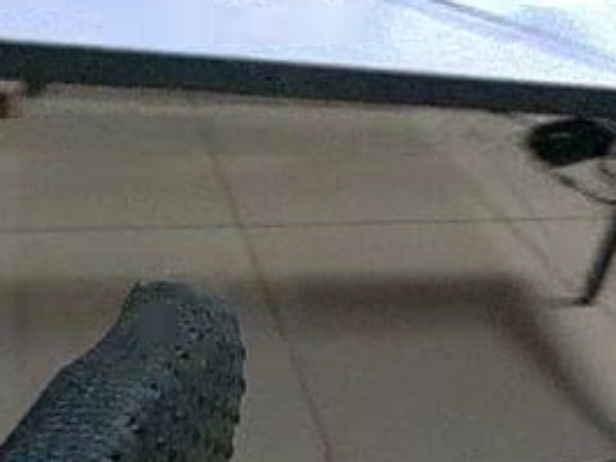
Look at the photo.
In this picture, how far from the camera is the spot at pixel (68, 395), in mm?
77 millimeters.

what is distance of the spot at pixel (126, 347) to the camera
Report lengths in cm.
8.7 centimeters.

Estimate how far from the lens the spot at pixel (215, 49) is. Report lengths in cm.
37.5 centimeters.

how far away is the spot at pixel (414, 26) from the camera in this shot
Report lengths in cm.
42.8 centimeters.

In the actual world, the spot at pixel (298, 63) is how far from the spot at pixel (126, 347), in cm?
30.3 centimeters.

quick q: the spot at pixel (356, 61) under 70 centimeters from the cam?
Yep.

